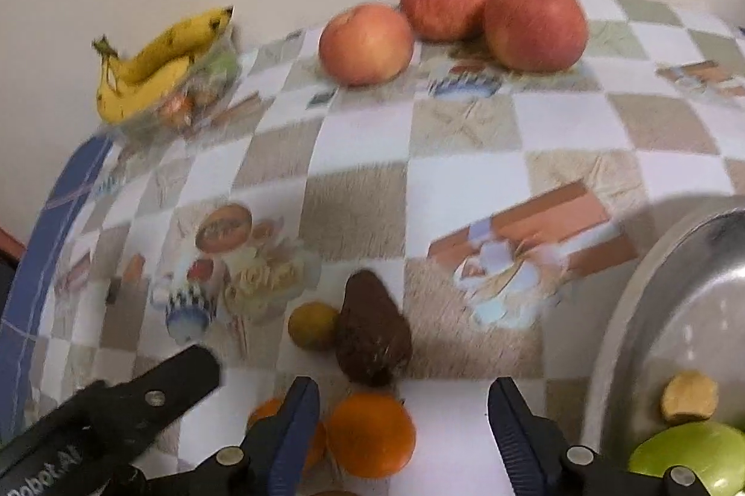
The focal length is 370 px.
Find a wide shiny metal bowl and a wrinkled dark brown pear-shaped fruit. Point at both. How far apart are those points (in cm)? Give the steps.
Wide shiny metal bowl: pixel (711, 301), depth ≈ 13.3 cm
Wrinkled dark brown pear-shaped fruit: pixel (373, 334), depth ≈ 14.6 cm
Offset in the image plane ≈ 16.2 cm
Depth offset = 14.6 - 13.3 = 1.3 cm
Distance = √(offset in the image plane² + depth offset²) = √(16.2² + 1.3²) = 16.3 cm
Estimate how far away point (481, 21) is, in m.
0.233
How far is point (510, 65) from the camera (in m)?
0.215
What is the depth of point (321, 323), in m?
0.163
